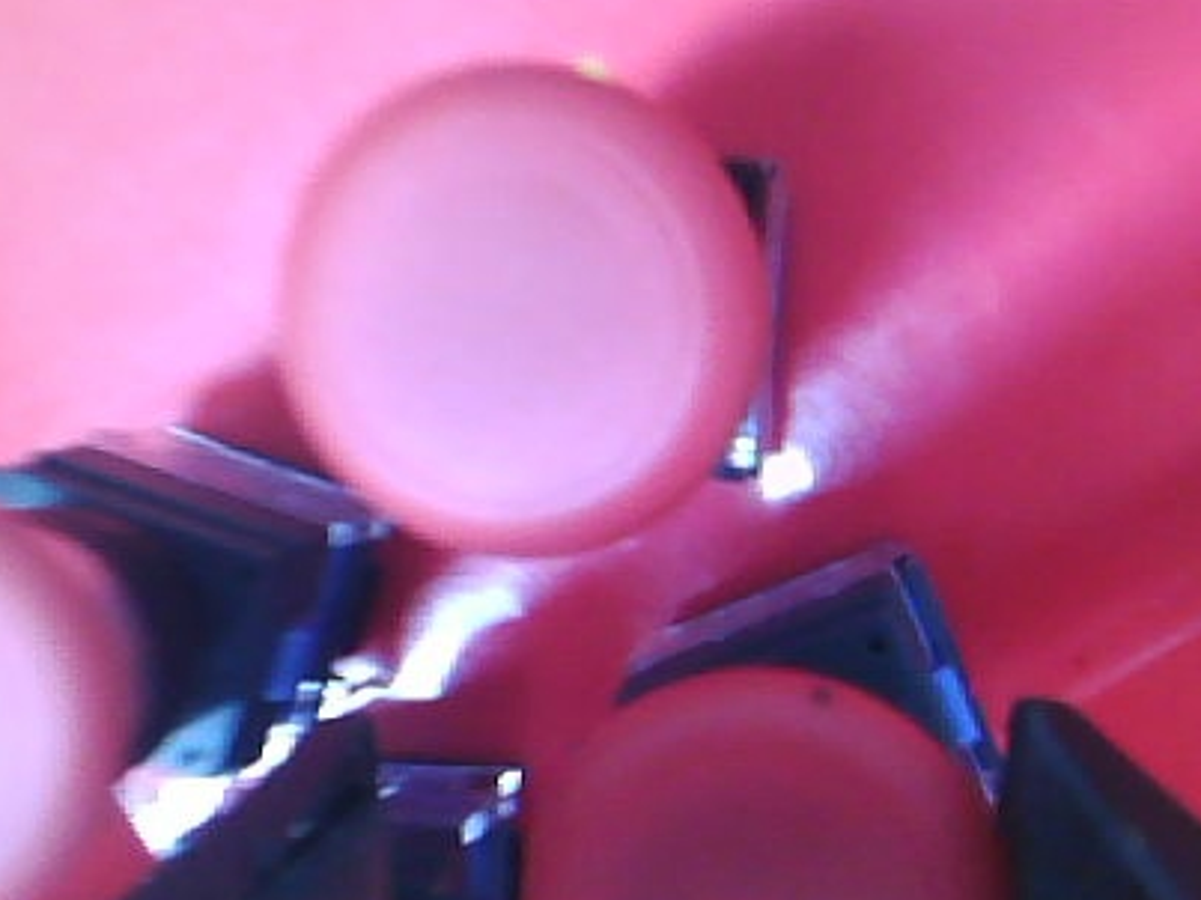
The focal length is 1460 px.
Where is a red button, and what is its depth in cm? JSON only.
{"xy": [525, 305], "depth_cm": 11.4}
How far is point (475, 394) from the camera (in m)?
0.115
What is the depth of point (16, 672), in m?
0.121
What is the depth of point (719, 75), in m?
0.185
